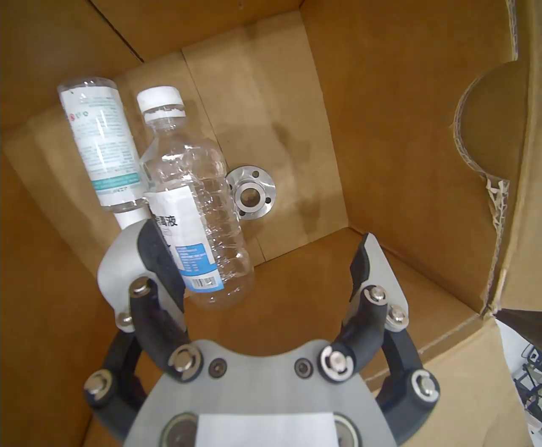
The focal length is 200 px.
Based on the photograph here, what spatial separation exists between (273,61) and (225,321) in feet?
0.794

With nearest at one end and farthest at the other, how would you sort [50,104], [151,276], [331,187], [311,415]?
[311,415] < [151,276] < [50,104] < [331,187]

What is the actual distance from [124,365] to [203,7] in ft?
0.637

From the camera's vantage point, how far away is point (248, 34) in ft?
0.536

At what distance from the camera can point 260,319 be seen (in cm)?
18.0

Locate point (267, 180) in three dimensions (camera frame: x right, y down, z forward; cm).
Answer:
(0.4, -4.5, 20.3)

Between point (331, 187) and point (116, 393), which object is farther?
point (331, 187)

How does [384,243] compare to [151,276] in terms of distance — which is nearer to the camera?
[151,276]

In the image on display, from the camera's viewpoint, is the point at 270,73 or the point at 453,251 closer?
the point at 453,251

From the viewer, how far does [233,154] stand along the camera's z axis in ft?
0.638

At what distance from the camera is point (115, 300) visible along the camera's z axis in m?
0.079

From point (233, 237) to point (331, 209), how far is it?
0.420 ft

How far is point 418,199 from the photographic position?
0.448 feet

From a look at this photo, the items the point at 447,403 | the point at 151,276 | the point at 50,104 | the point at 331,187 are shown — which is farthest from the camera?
the point at 331,187

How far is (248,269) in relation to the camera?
0.198 meters

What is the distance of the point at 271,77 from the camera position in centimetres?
17.9

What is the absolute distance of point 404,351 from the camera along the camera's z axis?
72mm

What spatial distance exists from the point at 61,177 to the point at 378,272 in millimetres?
253

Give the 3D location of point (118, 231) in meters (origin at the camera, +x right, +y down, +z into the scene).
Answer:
(-0.142, 0.006, 0.194)

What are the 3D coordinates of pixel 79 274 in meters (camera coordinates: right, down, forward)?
(-0.178, 0.048, 0.186)

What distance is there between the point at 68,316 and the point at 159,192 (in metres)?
0.136

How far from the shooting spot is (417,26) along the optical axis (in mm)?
90

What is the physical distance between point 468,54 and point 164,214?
190 mm
